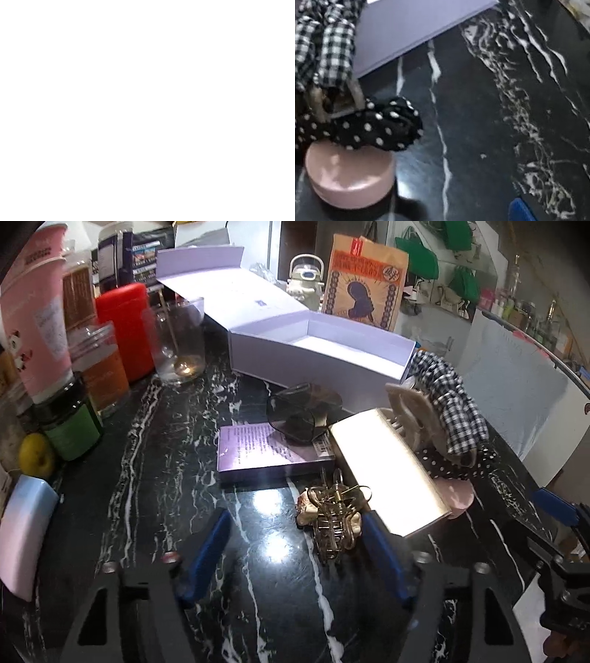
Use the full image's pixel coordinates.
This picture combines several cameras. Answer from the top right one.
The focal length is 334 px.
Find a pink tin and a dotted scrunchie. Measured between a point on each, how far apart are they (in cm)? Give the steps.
Pink tin: at (350, 181), depth ≈ 16.5 cm
Dotted scrunchie: at (369, 121), depth ≈ 16.0 cm
Offset in the image plane ≈ 3.2 cm
Depth offset = 16.5 - 16.0 = 0.5 cm
Total distance = √(offset in the image plane² + depth offset²) = √(3.2² + 0.5²) = 3.2 cm
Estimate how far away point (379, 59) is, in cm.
27.7
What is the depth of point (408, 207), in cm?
17.5
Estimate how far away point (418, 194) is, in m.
0.18
